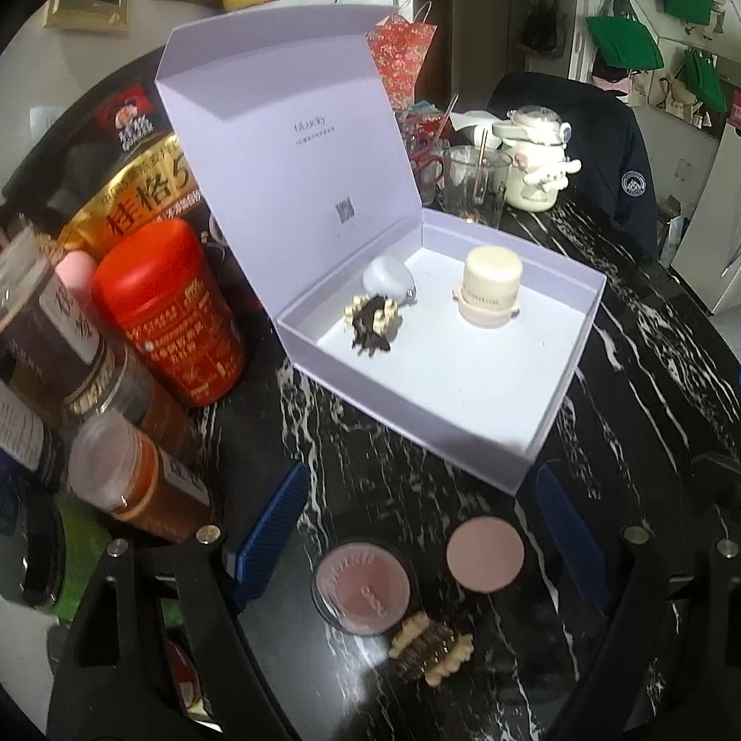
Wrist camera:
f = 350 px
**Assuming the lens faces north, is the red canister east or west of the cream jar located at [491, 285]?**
west

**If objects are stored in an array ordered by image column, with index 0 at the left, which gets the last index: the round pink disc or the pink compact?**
the round pink disc

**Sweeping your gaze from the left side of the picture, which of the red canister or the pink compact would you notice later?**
the pink compact

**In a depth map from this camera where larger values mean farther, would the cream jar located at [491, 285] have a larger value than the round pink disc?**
yes

